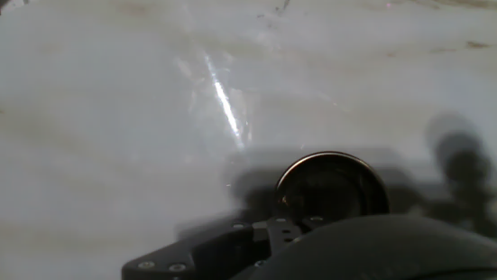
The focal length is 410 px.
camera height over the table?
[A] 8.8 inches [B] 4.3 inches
A
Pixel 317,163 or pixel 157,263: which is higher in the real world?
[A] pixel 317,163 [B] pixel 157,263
B
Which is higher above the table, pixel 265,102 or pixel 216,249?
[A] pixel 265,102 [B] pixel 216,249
B
